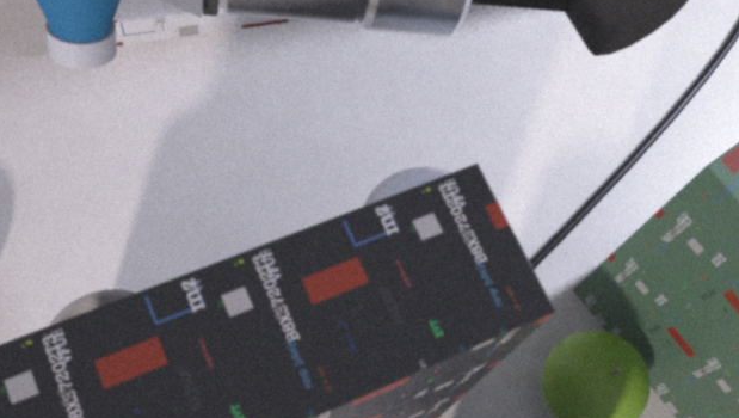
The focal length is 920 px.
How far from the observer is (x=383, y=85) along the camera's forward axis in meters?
0.634

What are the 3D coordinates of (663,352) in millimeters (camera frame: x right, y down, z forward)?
(173, 85, 538)

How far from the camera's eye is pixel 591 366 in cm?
51.6

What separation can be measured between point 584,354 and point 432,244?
25.8 centimetres

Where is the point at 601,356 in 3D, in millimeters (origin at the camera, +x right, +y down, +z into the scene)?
(131, 84, 518)

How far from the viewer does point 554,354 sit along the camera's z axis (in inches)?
21.12

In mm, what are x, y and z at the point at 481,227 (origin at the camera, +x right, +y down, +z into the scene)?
(37, 6, 299)

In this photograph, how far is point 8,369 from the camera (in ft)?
0.869

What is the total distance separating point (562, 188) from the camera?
620mm

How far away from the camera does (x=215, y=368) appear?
0.892ft

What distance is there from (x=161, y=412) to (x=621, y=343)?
33.4 cm

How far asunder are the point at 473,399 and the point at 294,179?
0.591 feet

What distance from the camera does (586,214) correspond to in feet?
1.997

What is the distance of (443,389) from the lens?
1.179 feet

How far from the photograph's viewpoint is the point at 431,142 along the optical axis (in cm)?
62.1
